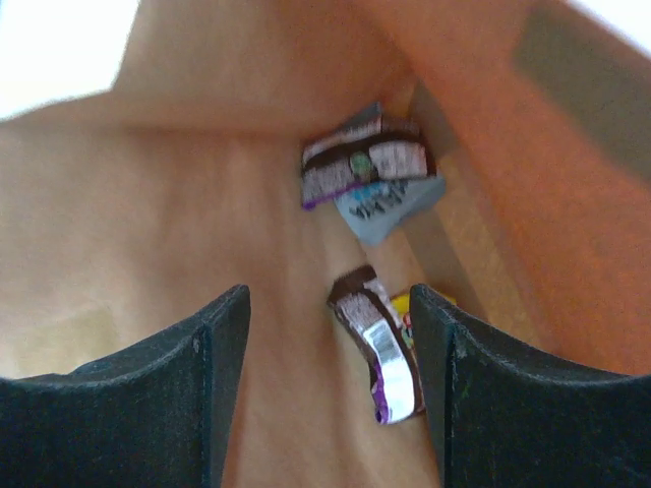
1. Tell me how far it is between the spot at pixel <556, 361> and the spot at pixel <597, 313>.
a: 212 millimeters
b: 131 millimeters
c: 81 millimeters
a
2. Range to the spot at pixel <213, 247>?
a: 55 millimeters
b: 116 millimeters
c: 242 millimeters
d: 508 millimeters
c
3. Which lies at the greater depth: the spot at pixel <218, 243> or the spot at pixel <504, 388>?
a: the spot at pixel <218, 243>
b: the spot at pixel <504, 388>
a
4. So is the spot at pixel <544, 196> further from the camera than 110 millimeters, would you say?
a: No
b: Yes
b
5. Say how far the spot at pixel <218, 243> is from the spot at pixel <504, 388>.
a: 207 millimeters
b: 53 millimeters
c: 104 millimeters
a
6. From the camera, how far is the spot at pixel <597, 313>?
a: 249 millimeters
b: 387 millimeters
a
